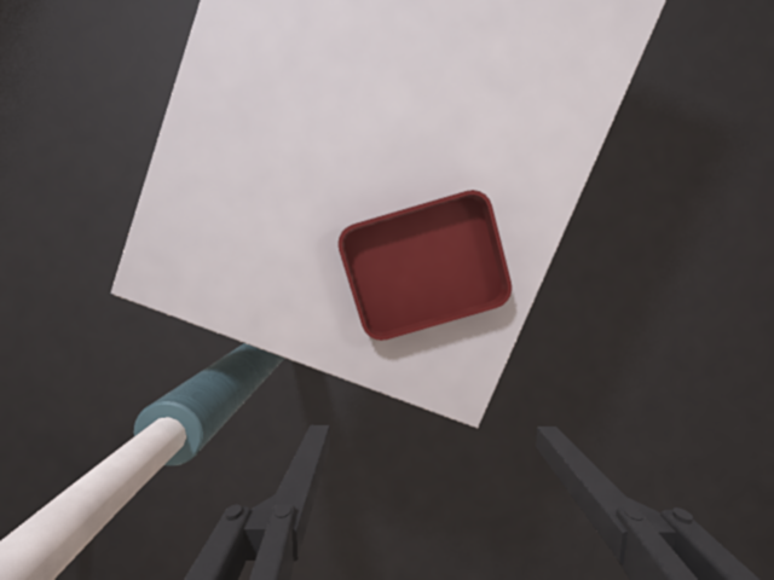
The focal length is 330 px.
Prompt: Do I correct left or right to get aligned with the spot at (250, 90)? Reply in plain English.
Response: Aligning the TCP with the spot at (250, 90) requires a shift to the left.

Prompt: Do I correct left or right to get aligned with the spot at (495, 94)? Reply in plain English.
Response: Aligning the TCP with the spot at (495, 94) requires a shift to the right.

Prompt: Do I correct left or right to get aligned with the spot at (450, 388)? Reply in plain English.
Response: Aligning the TCP with the spot at (450, 388) requires a shift to the right.

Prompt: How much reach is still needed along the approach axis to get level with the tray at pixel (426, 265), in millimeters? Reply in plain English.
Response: Looking down the gripper's axis, the fingertips are behind the tray at pixel (426, 265) by 287 mm.

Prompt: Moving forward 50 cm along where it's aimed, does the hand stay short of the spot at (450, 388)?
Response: No

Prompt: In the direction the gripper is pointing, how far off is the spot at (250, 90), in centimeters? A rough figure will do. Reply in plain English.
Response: The along-axis distance from the fingertips to the spot at (250, 90) works out to 29 cm.

